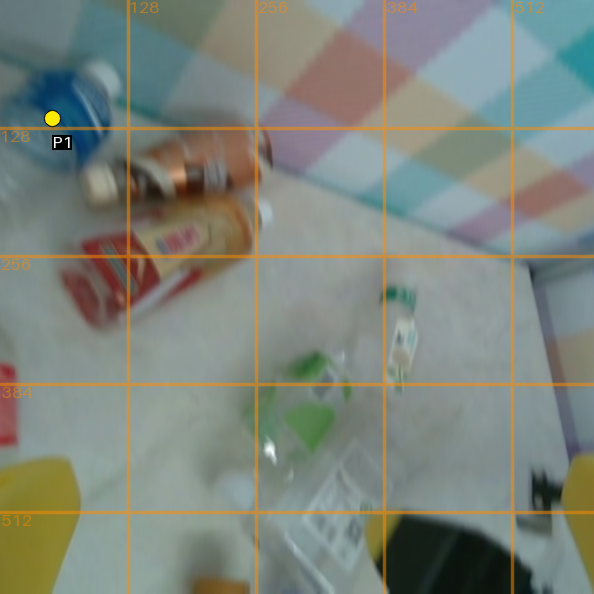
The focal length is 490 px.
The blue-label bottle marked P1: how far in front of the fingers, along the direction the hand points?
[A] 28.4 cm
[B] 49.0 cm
[A] 28.4 cm
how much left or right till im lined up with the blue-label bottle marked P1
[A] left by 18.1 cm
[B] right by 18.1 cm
[A] left by 18.1 cm
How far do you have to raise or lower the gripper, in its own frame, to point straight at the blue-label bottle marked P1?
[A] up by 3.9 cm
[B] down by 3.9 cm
[A] up by 3.9 cm
